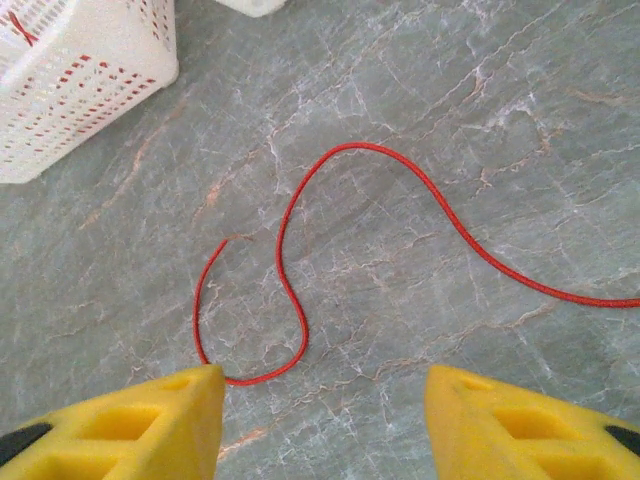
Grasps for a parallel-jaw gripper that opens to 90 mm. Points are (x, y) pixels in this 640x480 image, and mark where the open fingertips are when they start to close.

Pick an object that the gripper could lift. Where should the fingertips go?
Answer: [[453, 262], [496, 224]]

